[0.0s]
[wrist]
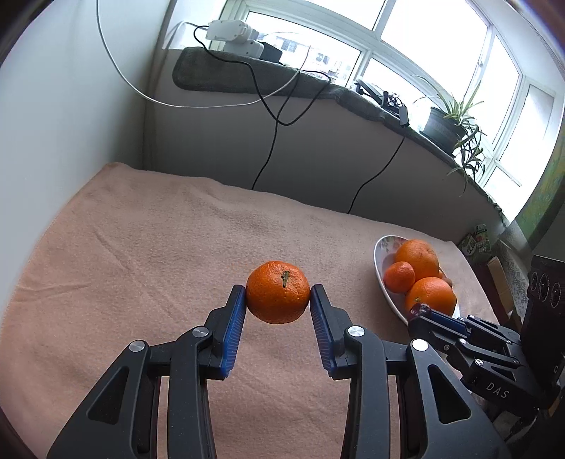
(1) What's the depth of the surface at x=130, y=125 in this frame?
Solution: approximately 286 mm
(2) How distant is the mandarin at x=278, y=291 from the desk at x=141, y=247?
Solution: approximately 158 mm
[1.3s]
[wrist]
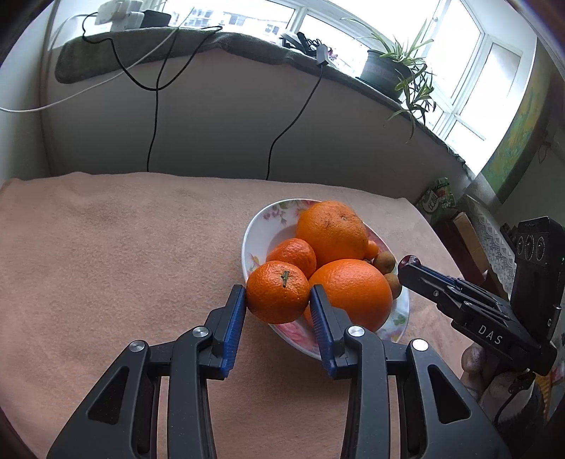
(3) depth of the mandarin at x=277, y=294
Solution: approximately 105 mm
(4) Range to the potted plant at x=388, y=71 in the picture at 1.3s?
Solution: approximately 370 mm
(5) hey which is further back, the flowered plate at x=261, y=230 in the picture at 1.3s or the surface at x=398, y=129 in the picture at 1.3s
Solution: the surface at x=398, y=129 in the picture at 1.3s
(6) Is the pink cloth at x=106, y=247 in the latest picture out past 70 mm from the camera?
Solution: yes
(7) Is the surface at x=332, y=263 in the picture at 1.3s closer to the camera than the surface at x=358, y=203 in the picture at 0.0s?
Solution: yes
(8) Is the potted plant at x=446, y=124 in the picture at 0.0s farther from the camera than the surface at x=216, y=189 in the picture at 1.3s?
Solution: yes
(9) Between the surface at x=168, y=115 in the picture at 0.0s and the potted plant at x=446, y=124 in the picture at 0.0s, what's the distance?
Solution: approximately 713 mm
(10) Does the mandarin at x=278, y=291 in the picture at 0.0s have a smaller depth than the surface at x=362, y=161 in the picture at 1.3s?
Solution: yes
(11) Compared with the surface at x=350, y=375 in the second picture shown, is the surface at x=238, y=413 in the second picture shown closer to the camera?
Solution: no
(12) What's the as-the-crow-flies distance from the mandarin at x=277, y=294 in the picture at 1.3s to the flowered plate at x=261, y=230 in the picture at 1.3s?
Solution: approximately 97 mm
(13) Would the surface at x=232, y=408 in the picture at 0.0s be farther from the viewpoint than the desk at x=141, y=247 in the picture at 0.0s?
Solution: no
